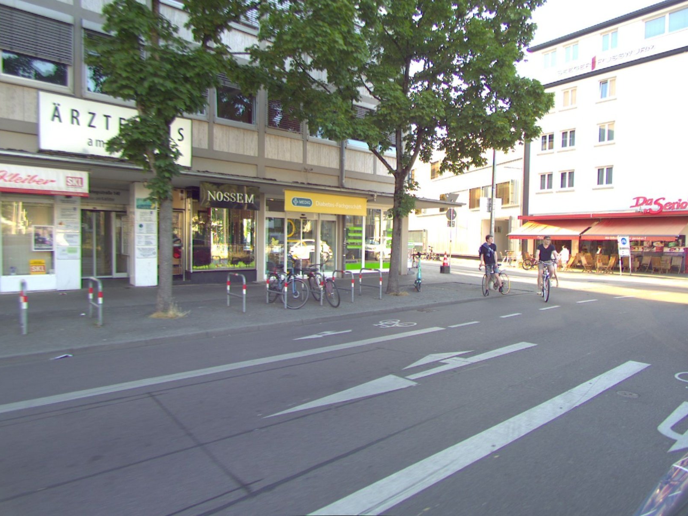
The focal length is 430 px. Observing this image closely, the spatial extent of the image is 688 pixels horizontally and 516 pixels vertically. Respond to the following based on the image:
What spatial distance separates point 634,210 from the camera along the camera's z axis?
25.9 meters

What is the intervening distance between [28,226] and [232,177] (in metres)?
5.31

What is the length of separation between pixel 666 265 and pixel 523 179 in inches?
448

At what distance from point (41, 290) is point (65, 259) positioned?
916 millimetres

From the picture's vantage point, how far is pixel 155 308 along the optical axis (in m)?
8.69

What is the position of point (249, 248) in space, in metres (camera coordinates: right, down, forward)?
(-3.81, -0.37, 17.19)

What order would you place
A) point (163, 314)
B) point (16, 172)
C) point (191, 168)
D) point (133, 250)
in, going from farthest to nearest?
point (133, 250) → point (191, 168) → point (16, 172) → point (163, 314)

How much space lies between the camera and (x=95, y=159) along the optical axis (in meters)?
9.83

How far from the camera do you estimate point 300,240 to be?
19107mm

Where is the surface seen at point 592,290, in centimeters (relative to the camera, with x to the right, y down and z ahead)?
(815, 104, 1403)

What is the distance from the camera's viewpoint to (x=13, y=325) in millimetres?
7282

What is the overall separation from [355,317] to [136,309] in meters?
4.65

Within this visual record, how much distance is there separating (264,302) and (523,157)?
95.2 feet

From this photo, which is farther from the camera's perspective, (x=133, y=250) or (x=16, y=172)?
(x=133, y=250)

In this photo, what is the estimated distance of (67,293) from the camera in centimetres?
1051

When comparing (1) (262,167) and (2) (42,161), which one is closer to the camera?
(2) (42,161)

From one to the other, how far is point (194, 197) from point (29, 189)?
4631 mm

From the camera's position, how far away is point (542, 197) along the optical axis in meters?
31.8

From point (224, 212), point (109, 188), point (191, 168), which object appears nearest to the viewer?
point (191, 168)

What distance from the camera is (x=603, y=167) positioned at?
2887 cm

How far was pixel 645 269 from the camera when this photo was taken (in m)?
25.2

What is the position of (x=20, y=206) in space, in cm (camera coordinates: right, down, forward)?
(-831, -128, 1094)

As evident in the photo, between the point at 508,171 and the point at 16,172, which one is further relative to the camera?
the point at 508,171
